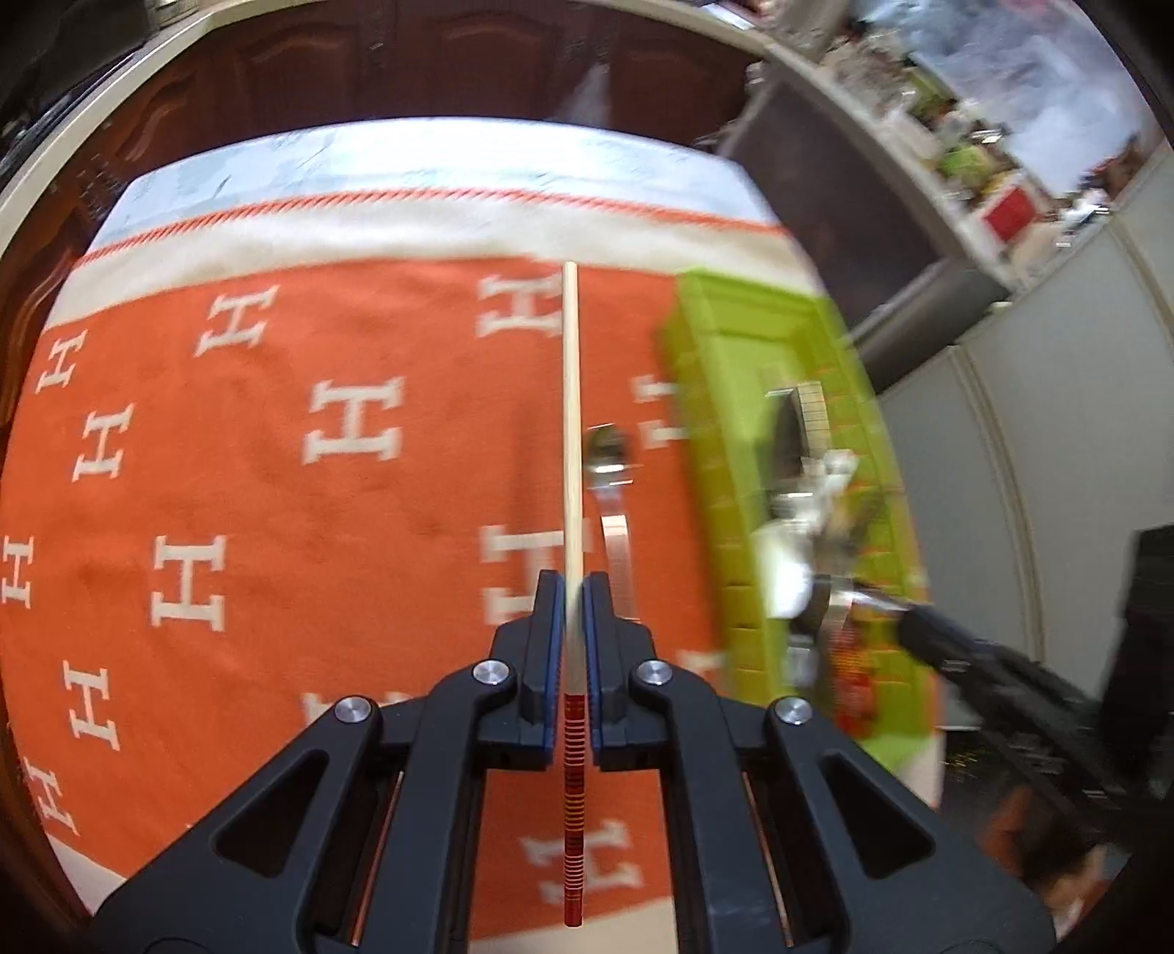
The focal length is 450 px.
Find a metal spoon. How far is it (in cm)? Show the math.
Location: (609, 468)
Edges: (599, 425), (633, 579)
Size in the image = √((633 - 599)² + (579 - 425)²) = 158 px
Real size ≈ 7.6 cm
Depth = focal length · real size / size in the image = 450 · 7.6 / 158 = 21.6 cm
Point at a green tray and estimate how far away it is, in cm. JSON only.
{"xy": [735, 339], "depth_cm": 28.4}
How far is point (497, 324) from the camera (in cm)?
24.0
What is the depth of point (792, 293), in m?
0.257
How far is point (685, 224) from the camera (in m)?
0.322
